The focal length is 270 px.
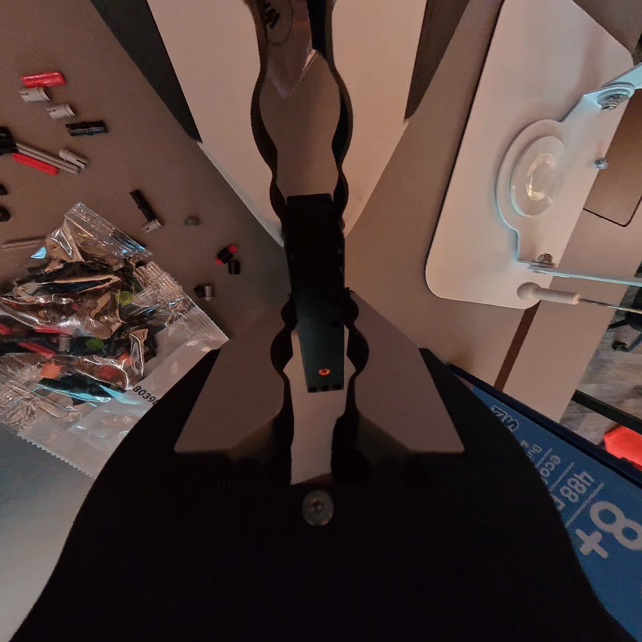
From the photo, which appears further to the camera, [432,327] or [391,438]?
[432,327]

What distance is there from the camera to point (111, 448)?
182 millimetres

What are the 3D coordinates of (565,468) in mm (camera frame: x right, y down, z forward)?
(152, 92, 168)

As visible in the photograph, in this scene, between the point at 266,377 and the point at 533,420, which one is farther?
the point at 533,420

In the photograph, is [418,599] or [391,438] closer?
[418,599]

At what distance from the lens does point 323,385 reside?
16.3cm

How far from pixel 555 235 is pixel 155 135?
1.132 ft

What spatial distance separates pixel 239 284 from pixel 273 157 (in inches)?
3.84

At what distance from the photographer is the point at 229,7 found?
6.7cm

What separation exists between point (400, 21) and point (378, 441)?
0.111 metres

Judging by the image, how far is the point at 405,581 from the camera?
41 millimetres

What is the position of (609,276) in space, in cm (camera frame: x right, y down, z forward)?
(19.3, -3.0, 18.1)

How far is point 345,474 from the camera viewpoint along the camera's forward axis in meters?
0.260

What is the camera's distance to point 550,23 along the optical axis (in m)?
0.197

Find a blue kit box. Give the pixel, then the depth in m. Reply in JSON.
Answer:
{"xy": [573, 521], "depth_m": 0.154}

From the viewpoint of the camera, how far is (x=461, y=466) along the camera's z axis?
60 mm

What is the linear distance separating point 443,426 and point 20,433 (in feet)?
0.759

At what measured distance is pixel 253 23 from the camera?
0.070 meters
